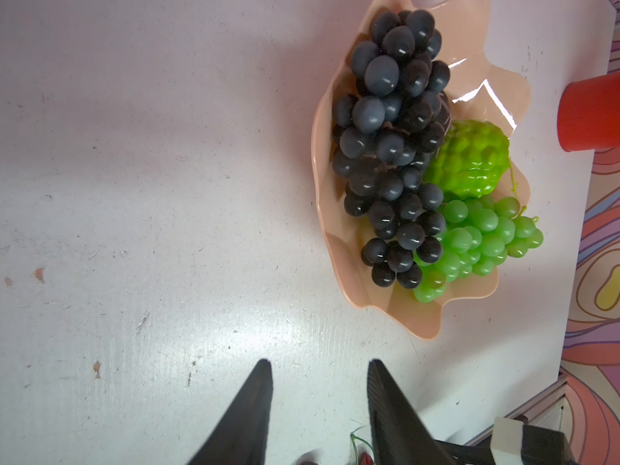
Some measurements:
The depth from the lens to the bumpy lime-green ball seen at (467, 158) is 20.4cm.
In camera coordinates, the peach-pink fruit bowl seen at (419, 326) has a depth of 21.5cm.
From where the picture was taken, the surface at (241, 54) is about 18.2cm away.
